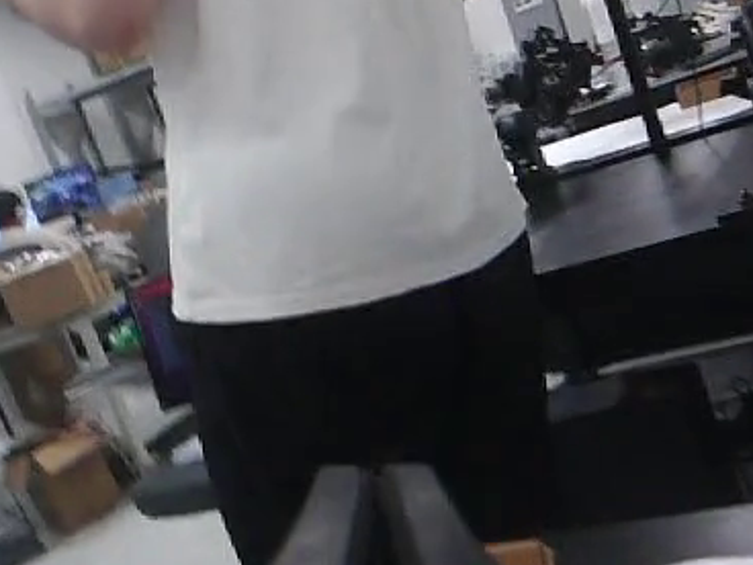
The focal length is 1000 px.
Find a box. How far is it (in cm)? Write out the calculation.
Location: (64, 475)
Edge pixels: (46, 441), (88, 525)
Apparent size = sqrt((88 - 46)^2 + (525 - 441)^2) = 94 px
Physical size ≈ 32.5 cm
Distance from the camera = focal length * physical size / apparent size = 1000 * 32.5 / 94 = 345.7 cm
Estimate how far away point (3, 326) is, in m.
3.75
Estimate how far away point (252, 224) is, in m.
0.76
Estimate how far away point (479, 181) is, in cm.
81.4
